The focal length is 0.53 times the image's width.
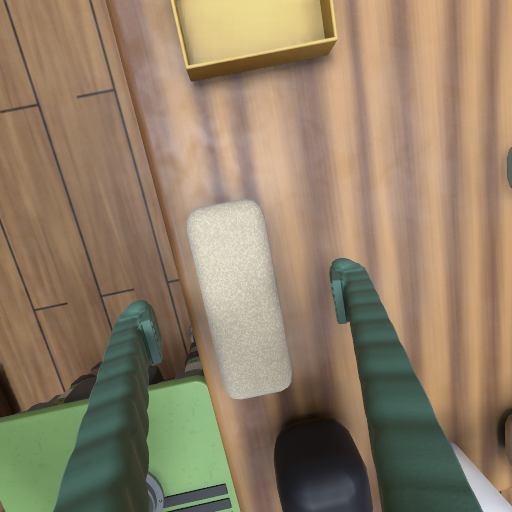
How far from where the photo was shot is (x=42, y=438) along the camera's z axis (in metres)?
0.61

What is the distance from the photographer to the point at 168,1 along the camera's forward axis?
245 mm

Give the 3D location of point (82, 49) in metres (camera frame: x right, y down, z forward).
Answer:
(-0.572, -0.681, 0.924)

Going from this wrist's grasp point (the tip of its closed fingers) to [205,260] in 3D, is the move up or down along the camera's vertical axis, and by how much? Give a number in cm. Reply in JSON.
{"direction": "up", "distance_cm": 3.4}

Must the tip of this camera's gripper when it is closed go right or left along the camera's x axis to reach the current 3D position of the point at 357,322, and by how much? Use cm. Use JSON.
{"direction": "right", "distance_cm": 5.8}

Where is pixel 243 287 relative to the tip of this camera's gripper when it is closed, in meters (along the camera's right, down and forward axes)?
(-0.002, -0.009, 0.025)

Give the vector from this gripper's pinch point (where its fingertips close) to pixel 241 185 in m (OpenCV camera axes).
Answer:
(-0.005, -0.108, 0.047)

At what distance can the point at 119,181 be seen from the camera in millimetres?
1007

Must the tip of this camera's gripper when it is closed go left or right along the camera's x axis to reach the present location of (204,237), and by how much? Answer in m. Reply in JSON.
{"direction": "left", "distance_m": 0.036}

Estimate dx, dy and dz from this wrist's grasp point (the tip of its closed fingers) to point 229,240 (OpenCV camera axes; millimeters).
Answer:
(-14, -52, 16)

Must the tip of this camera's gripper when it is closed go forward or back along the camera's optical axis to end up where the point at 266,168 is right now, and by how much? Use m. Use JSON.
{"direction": "forward", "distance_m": 0.045}

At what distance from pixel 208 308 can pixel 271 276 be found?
2.60 inches

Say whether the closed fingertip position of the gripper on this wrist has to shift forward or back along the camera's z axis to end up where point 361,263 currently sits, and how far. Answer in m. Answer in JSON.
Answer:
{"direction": "forward", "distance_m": 0.069}

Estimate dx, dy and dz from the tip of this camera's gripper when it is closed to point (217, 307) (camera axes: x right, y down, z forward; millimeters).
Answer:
(-26, 9, 27)

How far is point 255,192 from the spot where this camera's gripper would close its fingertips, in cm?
11.3

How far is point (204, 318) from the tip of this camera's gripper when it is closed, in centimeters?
8.9

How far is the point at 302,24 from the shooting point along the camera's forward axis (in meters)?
0.25

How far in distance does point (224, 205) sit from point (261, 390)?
0.18 meters

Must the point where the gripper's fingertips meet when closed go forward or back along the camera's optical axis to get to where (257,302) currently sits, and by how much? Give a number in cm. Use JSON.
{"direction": "forward", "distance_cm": 2.8}

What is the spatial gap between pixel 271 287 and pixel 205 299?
63 millimetres
